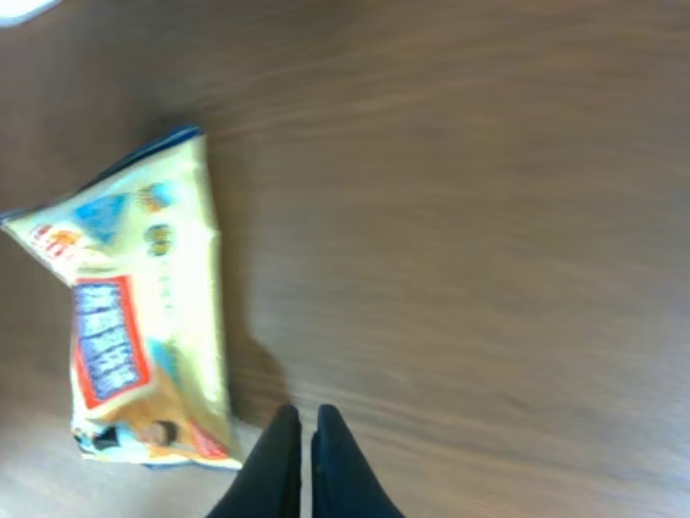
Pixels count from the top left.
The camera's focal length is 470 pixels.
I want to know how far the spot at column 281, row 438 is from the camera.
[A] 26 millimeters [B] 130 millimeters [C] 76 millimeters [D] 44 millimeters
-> [C]
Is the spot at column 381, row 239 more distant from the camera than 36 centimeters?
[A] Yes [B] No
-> [B]
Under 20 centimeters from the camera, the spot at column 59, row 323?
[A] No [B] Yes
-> [A]
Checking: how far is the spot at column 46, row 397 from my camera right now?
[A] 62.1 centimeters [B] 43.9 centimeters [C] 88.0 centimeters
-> [B]
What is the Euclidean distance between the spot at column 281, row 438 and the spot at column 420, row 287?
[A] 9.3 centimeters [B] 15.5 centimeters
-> [B]
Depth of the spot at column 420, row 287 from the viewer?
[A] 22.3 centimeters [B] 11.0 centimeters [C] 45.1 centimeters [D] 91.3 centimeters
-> [A]
